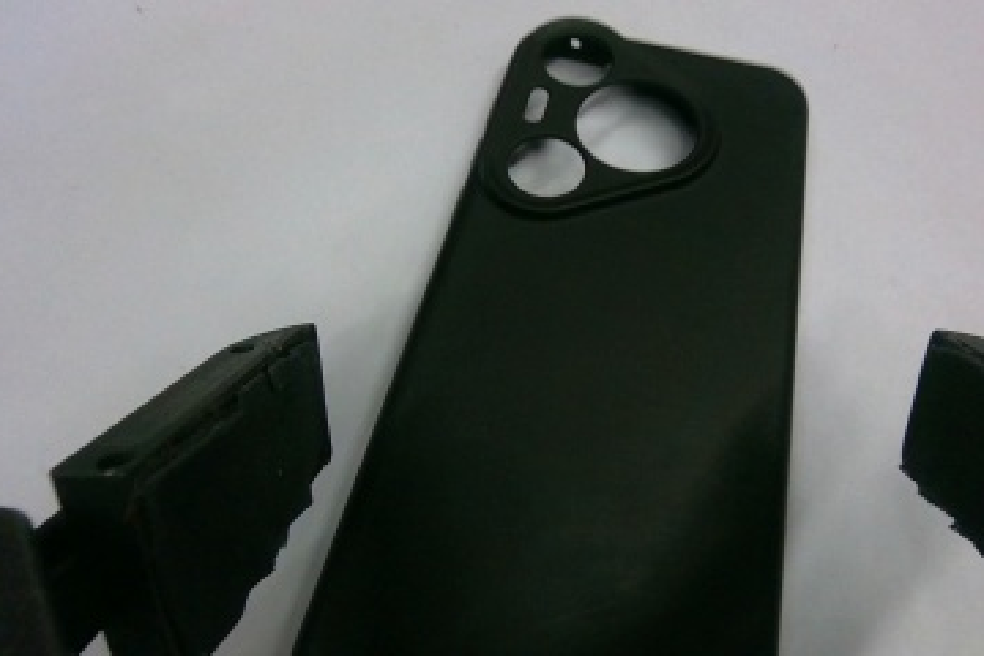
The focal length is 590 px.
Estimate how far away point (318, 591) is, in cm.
9.6
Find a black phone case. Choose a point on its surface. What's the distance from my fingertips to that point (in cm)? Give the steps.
Where the fingertips would meet: at (614, 362), depth ≈ 11.2 cm
Black phone case: at (561, 526), depth ≈ 10.2 cm
Ahead = object depth - fingertip depth = 10.2 - 11.2 = -1.0 cm
Right of the fingertips ≈ -1.0 cm
Down from the fingertips ≈ 2.7 cm
Total distance = sqrt(ahead^2 + right^2 + down^2) = sqrt((-1.0)^2 + (-1.0)^2 + 2.7^2) = 3.0 cm
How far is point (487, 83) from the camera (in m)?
0.16
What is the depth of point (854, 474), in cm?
11.8
